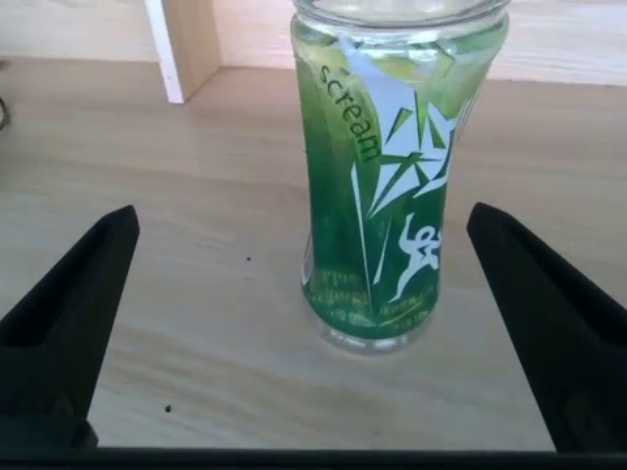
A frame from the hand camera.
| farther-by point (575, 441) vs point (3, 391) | 2.2 cm |
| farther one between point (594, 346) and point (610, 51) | point (610, 51) |
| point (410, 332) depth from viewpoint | 22.7 cm |
